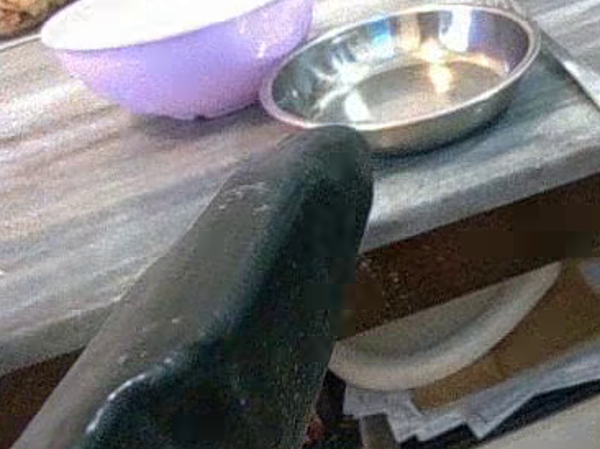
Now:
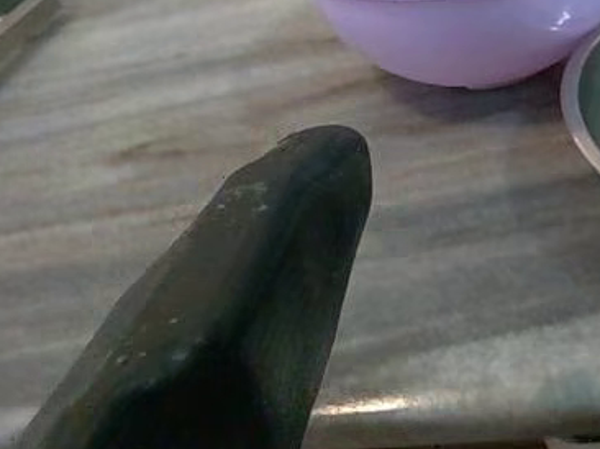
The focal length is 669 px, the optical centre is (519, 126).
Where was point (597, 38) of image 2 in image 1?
[285, 61]
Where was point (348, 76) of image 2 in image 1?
[110, 131]
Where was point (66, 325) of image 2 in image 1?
out of view
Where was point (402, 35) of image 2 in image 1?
[140, 72]
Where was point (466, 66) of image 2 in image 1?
[193, 89]
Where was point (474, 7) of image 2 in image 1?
[186, 42]
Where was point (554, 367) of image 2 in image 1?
hidden
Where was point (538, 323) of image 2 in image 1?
hidden
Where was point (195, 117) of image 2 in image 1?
out of view
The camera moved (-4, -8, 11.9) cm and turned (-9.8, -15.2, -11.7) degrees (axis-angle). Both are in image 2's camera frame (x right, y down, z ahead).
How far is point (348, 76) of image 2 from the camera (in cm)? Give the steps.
In image 1: (110, 131)
Lens distortion: small
Corrected for the turn = (110, 131) rotated by (9.8, 15.2, 11.7) degrees = (335, -37)
Parallax in y = -37 − 76 = -113 px
Pixels from centre = -37 − 126 = -163 px
Depth = (focal length × move down − pixels from centre × move ahead) ÷ parallax = (669 × (-8) − (-163) × 11.9) ÷ (-113) = (-5352 − (-1939.7)) ÷ (-113) = -3412.3 ÷ (-113) = 30.2 cm
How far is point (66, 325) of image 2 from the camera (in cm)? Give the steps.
In image 1: out of view, so can't triangulate
Estimated depth ≈ 20.4 cm
